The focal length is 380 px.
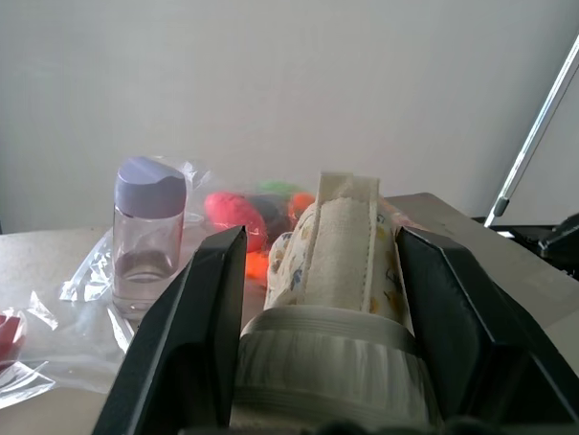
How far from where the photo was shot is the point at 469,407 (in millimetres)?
64

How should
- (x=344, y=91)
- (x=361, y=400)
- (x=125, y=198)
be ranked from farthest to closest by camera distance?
(x=344, y=91) → (x=125, y=198) → (x=361, y=400)

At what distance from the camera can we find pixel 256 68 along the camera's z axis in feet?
1.981

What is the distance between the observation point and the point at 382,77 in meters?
0.761

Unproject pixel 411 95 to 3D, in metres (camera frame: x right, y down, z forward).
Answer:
(0.264, -0.263, 0.808)

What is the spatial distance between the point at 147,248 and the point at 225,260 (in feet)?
0.710

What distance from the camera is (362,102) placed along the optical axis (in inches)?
29.87

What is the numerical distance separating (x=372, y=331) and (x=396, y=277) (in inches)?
1.08

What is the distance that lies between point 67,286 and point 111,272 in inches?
1.39

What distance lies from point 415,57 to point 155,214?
2.325 ft

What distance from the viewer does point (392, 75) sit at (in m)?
0.771

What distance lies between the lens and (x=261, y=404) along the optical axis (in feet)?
0.238

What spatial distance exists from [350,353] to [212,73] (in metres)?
0.562

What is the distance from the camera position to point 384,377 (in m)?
0.071

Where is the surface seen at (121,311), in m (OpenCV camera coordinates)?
(-0.127, 0.071, 0.282)

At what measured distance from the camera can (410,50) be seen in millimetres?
769

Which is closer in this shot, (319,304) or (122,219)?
(319,304)

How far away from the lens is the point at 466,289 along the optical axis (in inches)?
2.63

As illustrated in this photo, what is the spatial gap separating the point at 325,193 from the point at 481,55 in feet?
3.039

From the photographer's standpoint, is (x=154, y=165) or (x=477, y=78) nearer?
(x=154, y=165)

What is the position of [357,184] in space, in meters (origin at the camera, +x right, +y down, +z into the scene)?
(0.022, -0.011, 0.121)

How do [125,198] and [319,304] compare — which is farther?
[125,198]

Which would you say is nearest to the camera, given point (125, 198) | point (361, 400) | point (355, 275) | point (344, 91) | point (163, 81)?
point (361, 400)
